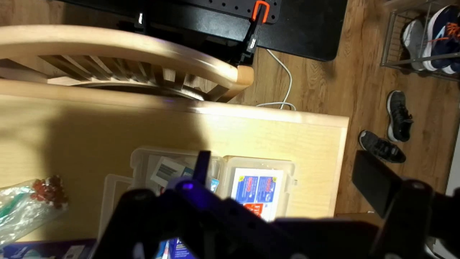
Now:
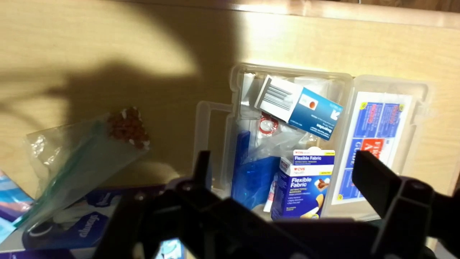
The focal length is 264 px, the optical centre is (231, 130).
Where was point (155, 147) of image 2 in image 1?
[70, 209]
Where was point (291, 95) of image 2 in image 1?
[176, 172]
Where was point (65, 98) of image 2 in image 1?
out of view
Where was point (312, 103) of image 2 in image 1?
hidden
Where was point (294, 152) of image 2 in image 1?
hidden
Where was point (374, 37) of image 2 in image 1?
[250, 128]
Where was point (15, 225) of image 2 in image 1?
out of view
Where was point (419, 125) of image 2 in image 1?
[291, 193]
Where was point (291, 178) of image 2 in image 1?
hidden
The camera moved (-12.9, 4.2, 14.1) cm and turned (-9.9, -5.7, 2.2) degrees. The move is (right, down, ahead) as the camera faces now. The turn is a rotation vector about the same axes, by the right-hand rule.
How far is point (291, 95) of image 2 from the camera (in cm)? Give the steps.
Match in image 1: (176, 172)
Lens distortion: small
Without the rotation = (176, 172) rotated by (9.9, 5.7, -2.2) degrees = (204, 127)
Parallax in x = 204 − 291 = -87 px
Pixels from centre = 204 − 231 = -27 px
Depth = (focal length × move right − pixels from centre × move ahead) ÷ parallax = (264 × (-12.9) − (-27) × 14.1) ÷ (-87) = (-3405.6 − (-380.7)) ÷ (-87) = -3024.9 ÷ (-87) = 34.8 cm
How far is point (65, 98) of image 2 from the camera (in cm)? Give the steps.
Match in image 1: out of view, so can't triangulate
Depth ≈ 37.6 cm
